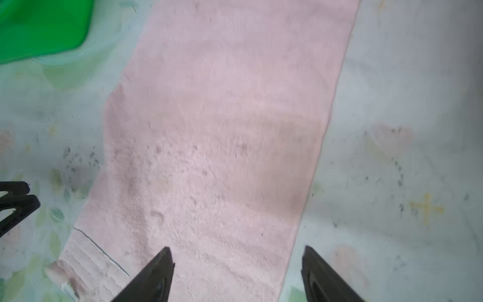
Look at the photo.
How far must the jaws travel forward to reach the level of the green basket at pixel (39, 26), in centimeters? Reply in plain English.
The gripper's remaining advance to be level with the green basket at pixel (39, 26) is 26.3 cm.
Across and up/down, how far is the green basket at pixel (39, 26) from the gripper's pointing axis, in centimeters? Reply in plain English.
To line the gripper up with the green basket at pixel (39, 26) in its own frame, it should move 30.0 cm to the left and 14.3 cm up.
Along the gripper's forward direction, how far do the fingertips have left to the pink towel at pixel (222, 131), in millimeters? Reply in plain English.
The forward offset of the pink towel at pixel (222, 131) from the gripper's fingertips along the approach axis is 149 mm.
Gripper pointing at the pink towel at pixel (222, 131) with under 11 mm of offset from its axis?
no
